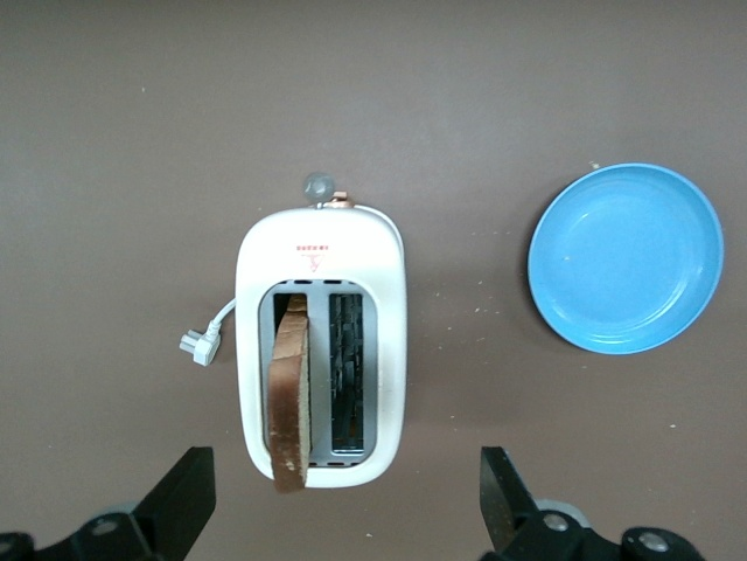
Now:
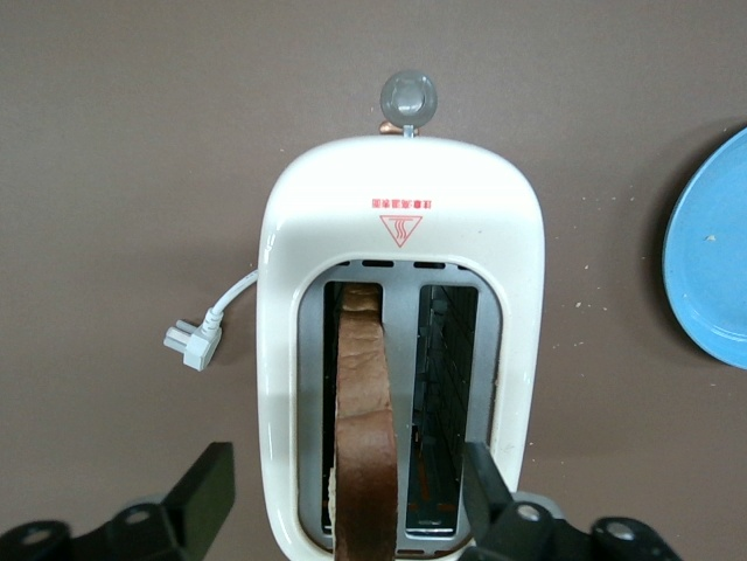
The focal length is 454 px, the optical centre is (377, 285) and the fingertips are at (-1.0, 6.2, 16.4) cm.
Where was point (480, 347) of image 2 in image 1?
[366, 330]
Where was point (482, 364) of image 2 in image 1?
[369, 340]
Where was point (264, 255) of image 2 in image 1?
[237, 280]
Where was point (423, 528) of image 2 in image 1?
[344, 450]
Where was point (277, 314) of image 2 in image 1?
[246, 314]
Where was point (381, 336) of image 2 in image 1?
[304, 323]
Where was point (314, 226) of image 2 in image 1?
[264, 263]
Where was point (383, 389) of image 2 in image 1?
[298, 347]
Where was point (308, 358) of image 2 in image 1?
[265, 340]
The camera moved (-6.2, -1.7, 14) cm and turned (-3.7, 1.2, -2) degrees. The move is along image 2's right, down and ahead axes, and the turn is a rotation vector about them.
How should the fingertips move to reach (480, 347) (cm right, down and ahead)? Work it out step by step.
Match in image 1: (366, 330)
Lens distortion: small
Without the rotation = (366, 330) rotated by (3.7, -1.2, 2) degrees = (355, 300)
Parallax in x = 355 - 480 = -125 px
Pixels from centre = 355 - 377 = -22 px
Depth = (focal length * move right - pixels from centre * move ahead) / parallax = (454 * (-6.2) - (-22) * 14) / (-125) = (-2814.8 - (-308)) / (-125) = -2506.8 / (-125) = 20.1 cm
Right of the camera = (x - centre x) * depth / focal length = (480 - 377) * 20.1 / 454 = 4.6 cm
Down from the camera = (y - centre y) * depth / focal length = (347 - 285) * 20.1 / 454 = 2.7 cm
Offset = (right, down, depth) - fingertips = (4.6, 2.7, 20.1) - (-1.0, 6.2, 16.4) = (5.6, -3.5, 3.7) cm
Between the fingers? no
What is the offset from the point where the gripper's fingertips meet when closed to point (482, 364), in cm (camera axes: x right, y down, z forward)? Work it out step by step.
Match in image 1: (369, 340)
Lens distortion: small
Without the rotation = (369, 340) rotated by (3.7, -1.2, 2) degrees = (358, 310)
Parallax in x = 358 - 482 = -124 px
Pixels from centre = 358 - 377 = -19 px
Depth = (focal length * move right - pixels from centre * move ahead) / parallax = (454 * (-6.2) - (-19) * 14) / (-124) = (-2814.8 - (-266)) / (-124) = -2548.8 / (-124) = 20.6 cm
Right of the camera = (x - centre x) * depth / focal length = (482 - 377) * 20.6 / 454 = 4.8 cm
Down from the camera = (y - centre y) * depth / focal length = (364 - 285) * 20.6 / 454 = 3.6 cm
Offset = (right, down, depth) - fingertips = (4.8, 3.6, 20.6) - (-1.0, 6.2, 16.4) = (5.8, -2.6, 4.2) cm
Between the fingers? no
